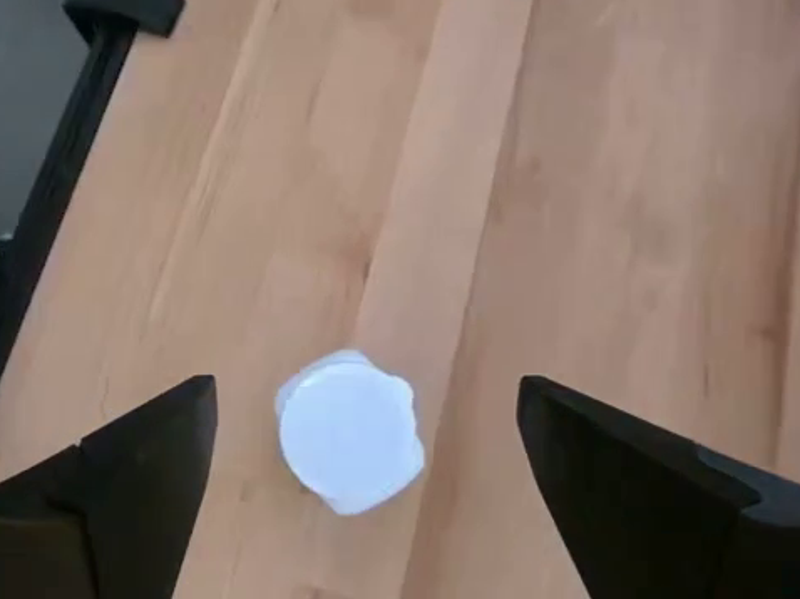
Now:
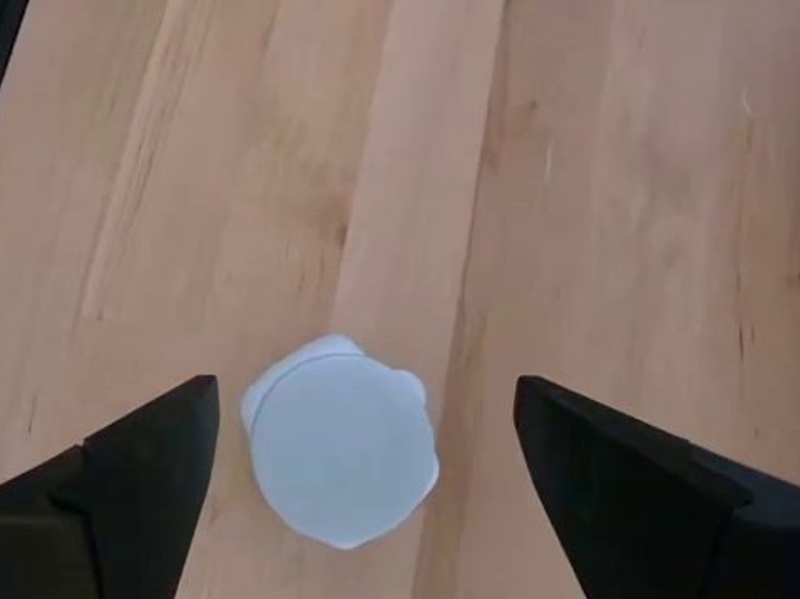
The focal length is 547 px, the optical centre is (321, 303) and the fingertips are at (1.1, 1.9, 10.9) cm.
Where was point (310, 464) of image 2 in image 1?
[327, 438]
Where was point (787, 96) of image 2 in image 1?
[761, 170]
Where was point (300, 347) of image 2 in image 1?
[323, 356]
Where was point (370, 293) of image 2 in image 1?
[386, 317]
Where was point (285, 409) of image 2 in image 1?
[311, 396]
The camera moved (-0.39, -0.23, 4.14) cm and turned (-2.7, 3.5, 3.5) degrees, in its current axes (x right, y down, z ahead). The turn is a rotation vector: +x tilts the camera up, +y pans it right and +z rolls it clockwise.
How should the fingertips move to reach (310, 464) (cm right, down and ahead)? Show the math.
In image 1: (327, 438)
Lens distortion: small
With the camera's turn undone = (327, 438) rotated by (2.7, -3.5, -3.5) degrees = (301, 411)
Parallax in y = 411 − 464 = -53 px
Pixels from centre = 411 − 303 = 108 px
Depth = (focal length × move down − pixels from centre × move ahead) / parallax = (547 × (-0.23) − 108 × 4.14) / (-53) = (-125.81 − 447.12) / (-53) = -572.93 / (-53) = 10.8 cm
Right of the camera = (x − centre x) × depth / focal length = (310 − 321) × 10.8 / 547 = -0.2 cm
Down from the camera = (y − centre y) × depth / focal length = (464 − 303) × 10.8 / 547 = 3.2 cm
From the fingertips = (right, down, depth) − fingertips = (-0.2, 3.2, 10.8) − (1.1, 1.9, 10.9) = (-1.3, 1.3, -0.1) cm
If I closed now, would that point be between the fingertips? maybe
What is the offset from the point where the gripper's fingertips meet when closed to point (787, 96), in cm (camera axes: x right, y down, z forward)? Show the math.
In image 1: (761, 170)
Lens distortion: small
With the camera's turn undone = (761, 170) rotated by (2.7, -3.5, -3.5) degrees = (705, 124)
Parallax in x = 705 − 787 = -82 px
Pixels from centre = 705 − 321 = 384 px
Depth = (focal length × move right − pixels from centre × move ahead) / parallax = (547 × (-0.39) − 384 × 4.14) / (-82) = (-213.33 − 1589.76) / (-82) = -1803.09 / (-82) = 22.0 cm
Right of the camera ≈ 19.0 cm
Down from the camera ≈ -8.5 cm
From the fingertips = (right, down, depth) − fingertips = (19.0, -8.5, 22.0) − (1.1, 1.9, 10.9) = (17.9, -10.4, 11.1) cm
If I closed now, would that point be between the fingertips? no
